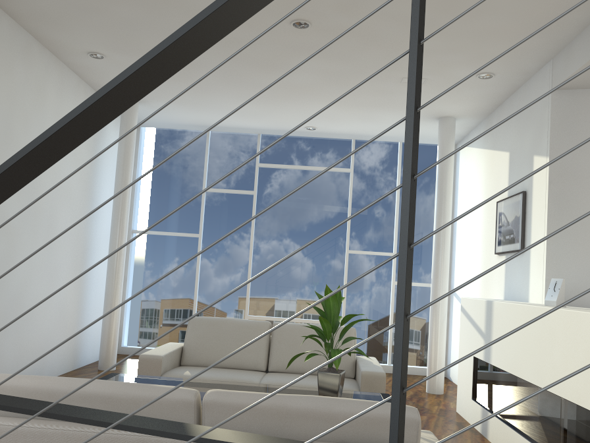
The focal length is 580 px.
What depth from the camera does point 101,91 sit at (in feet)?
2.15

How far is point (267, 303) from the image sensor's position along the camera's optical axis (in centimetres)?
609

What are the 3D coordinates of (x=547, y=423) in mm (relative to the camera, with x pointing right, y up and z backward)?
(1201, -960, -2761)

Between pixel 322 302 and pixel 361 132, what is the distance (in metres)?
3.17

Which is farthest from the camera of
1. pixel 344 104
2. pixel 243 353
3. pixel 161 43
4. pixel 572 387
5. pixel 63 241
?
pixel 344 104

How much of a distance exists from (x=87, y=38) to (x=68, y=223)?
1515 millimetres

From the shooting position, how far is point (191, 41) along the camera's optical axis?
2.13 ft

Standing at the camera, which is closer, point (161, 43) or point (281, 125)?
point (161, 43)

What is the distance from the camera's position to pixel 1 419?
1.65m

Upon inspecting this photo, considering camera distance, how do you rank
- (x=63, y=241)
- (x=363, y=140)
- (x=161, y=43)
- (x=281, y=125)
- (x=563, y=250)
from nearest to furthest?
1. (x=161, y=43)
2. (x=563, y=250)
3. (x=63, y=241)
4. (x=281, y=125)
5. (x=363, y=140)

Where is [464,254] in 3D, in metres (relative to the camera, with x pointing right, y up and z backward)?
(1.61, -0.31, -5.53)

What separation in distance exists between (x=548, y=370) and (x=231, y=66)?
2901 millimetres

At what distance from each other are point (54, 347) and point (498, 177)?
14.6ft

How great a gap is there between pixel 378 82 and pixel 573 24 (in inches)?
57.9

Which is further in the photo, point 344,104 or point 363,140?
point 363,140

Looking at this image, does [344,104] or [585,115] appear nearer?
[585,115]

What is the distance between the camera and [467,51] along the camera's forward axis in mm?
3718

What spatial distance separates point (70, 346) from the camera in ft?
16.0

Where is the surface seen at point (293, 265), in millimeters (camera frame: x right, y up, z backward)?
(-18, -467, -6127)

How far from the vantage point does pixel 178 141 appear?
628 cm

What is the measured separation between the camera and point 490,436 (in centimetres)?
349

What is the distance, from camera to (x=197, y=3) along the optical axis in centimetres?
331

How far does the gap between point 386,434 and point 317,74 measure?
3168mm
